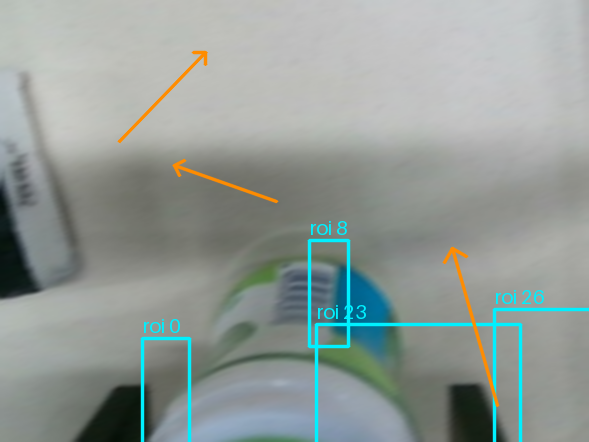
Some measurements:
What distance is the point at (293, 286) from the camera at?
171 mm.

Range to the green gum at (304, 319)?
153 mm.

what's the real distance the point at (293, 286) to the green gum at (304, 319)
19 mm.

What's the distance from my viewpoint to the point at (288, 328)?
147 mm.

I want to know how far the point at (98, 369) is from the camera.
207 mm.

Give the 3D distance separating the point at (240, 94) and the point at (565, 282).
101 mm.

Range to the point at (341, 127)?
183 mm.

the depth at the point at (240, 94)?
183 mm.

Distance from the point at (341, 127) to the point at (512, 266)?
59 mm.

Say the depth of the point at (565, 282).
189 mm.

